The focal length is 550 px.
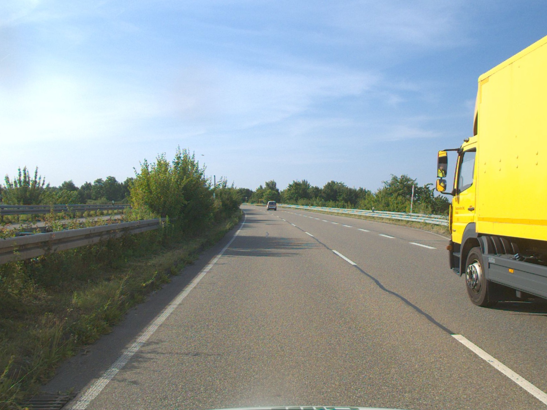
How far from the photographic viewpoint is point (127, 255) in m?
12.3

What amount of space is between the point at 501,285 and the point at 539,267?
1.09 meters

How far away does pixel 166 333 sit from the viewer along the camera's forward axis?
256 inches

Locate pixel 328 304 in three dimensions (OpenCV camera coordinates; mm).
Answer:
(837, 1451, 8415)

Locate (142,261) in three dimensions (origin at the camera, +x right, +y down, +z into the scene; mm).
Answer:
(-2865, 1184, 12112)

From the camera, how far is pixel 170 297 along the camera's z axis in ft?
29.6

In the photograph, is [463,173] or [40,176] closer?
[463,173]

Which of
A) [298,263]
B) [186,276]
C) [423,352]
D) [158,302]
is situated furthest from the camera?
[298,263]

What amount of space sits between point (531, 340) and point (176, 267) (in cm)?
779

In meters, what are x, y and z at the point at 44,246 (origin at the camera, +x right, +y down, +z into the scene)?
(-3.26, 0.56, 7.95)

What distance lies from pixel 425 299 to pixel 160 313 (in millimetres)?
4120

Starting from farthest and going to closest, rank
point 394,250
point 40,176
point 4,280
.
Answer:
point 40,176 > point 394,250 > point 4,280

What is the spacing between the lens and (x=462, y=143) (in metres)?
8.76

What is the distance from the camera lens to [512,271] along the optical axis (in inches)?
291

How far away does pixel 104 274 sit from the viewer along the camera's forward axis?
979 centimetres

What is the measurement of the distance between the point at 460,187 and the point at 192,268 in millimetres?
6828

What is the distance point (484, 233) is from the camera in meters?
8.33

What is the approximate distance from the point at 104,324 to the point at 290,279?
16.4ft

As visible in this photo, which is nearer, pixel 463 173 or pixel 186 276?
pixel 463 173

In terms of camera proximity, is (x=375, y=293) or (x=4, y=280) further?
(x=375, y=293)

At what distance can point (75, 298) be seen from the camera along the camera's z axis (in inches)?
294

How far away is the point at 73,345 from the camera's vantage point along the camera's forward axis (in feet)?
18.3

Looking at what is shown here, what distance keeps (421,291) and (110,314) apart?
209 inches
